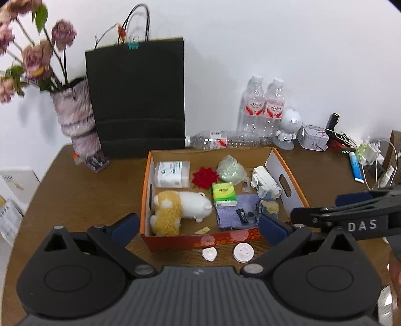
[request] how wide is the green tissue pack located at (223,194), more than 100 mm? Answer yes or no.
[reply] no
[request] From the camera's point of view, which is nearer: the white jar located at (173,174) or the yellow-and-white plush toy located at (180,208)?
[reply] The yellow-and-white plush toy is closest.
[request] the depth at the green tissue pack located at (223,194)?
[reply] It's roughly 408 mm from the lens.
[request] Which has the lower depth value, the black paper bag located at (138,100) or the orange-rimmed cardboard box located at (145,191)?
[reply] The orange-rimmed cardboard box is the nearer one.
